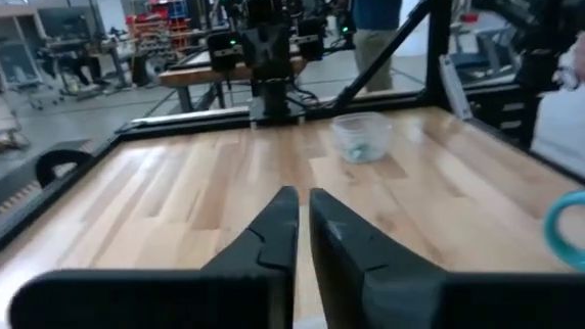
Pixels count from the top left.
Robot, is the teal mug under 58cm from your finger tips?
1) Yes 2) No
1)
